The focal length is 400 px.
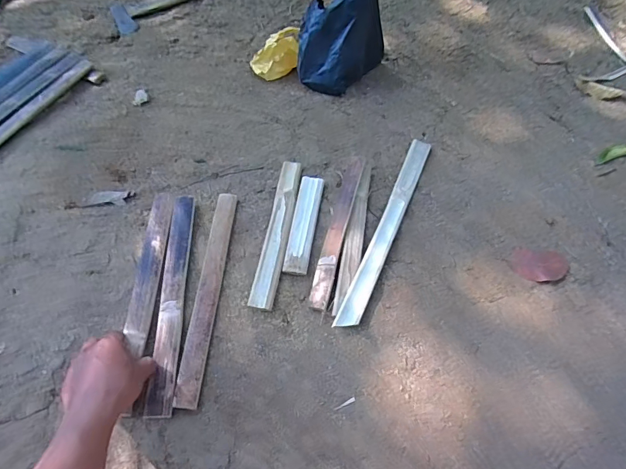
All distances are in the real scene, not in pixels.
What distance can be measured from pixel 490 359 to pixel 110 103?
878mm

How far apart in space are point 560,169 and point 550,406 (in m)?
0.452

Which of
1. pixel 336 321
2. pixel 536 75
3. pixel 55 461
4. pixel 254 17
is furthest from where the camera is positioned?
pixel 254 17

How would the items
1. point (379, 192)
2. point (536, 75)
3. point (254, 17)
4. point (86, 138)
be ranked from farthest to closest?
point (254, 17) → point (536, 75) → point (86, 138) → point (379, 192)

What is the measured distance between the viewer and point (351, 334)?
0.597 metres

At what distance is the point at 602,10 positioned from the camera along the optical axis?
3.594 feet

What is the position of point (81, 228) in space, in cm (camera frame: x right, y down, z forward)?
(-40.0, -1.1, 68.7)

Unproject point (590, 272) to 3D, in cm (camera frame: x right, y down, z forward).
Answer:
(45.3, 6.2, 65.0)

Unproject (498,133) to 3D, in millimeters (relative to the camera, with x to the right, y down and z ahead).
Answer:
(383, -211, 824)

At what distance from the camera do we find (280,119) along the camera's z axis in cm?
82.9

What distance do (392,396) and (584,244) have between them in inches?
16.75

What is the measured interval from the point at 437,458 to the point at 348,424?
0.390 ft

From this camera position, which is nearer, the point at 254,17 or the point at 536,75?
the point at 536,75

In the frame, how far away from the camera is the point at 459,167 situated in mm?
770

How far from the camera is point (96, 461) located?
0.358 m

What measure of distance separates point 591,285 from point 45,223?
0.917 meters

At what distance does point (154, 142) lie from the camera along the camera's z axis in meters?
0.797

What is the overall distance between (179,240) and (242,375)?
0.240m

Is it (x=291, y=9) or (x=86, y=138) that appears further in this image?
(x=291, y=9)

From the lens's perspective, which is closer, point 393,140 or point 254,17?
point 393,140

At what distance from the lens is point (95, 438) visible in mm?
364

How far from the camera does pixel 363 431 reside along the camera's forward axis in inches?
20.66

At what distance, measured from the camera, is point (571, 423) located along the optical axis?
53.2 centimetres
